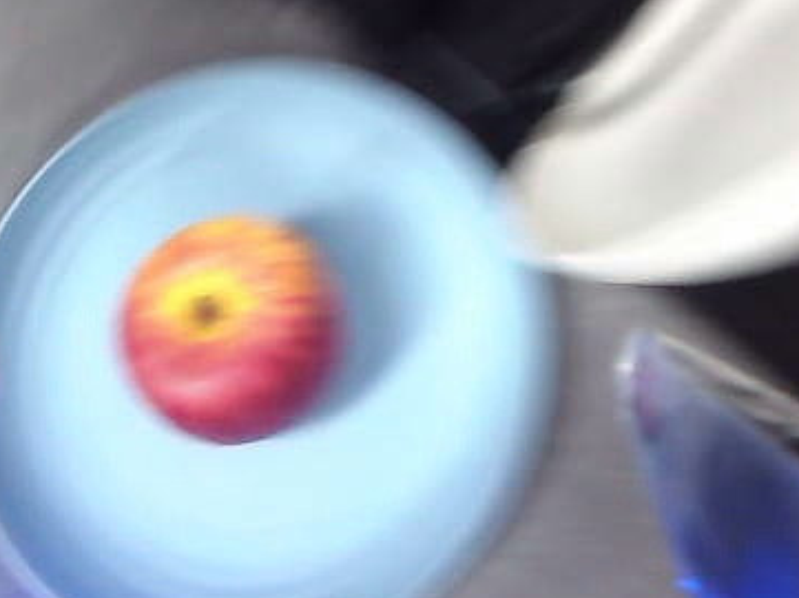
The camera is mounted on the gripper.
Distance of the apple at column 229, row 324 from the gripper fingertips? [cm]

15.9cm

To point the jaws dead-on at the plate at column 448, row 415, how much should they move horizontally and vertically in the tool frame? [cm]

right 4.6cm, then down 12.7cm

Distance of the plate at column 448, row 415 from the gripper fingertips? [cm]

21.5cm

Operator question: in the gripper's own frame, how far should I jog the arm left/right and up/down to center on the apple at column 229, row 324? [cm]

left 2.4cm, then down 7.6cm

